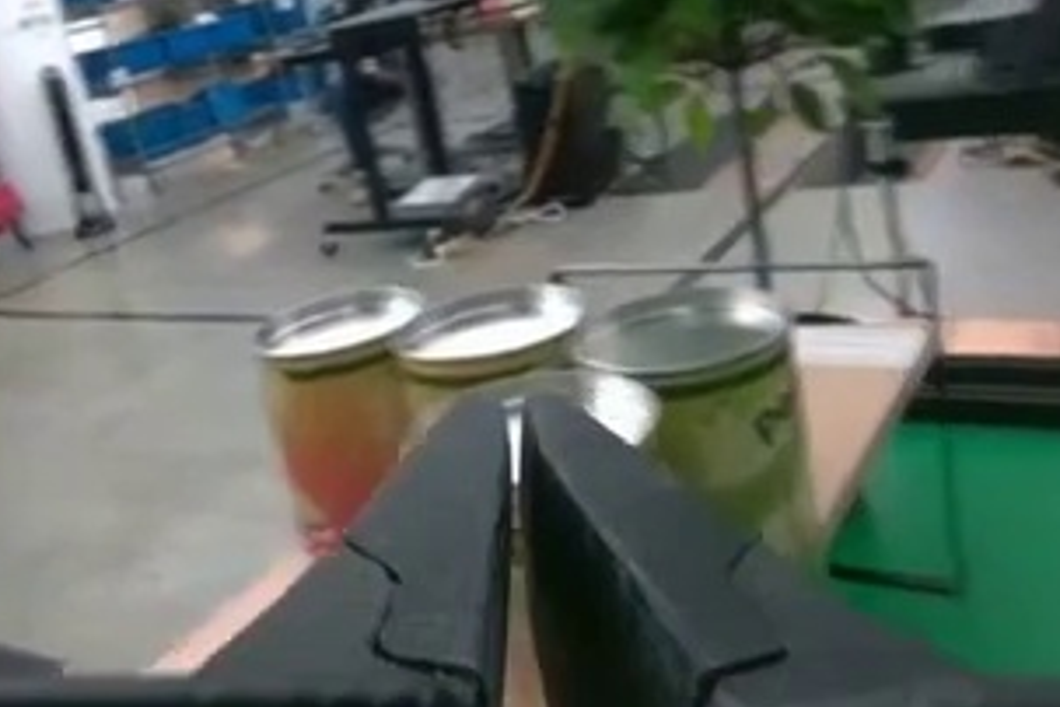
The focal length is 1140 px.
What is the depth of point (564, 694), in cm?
8.5
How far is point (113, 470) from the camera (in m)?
3.072
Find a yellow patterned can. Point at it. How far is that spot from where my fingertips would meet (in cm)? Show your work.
Where the fingertips would meet: at (514, 443), depth ≈ 11.0 cm
Yellow patterned can: at (697, 341), depth ≈ 33.4 cm
Ahead = object depth - fingertip depth = 33.4 - 11.0 = 22.4 cm
Right of the fingertips ≈ 7.5 cm
Down from the fingertips ≈ 0.9 cm
Total distance = √(ahead² + right² + down²) = √(22.4² + 7.5² + 0.9²) = 23.6 cm
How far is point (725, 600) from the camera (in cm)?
6.6
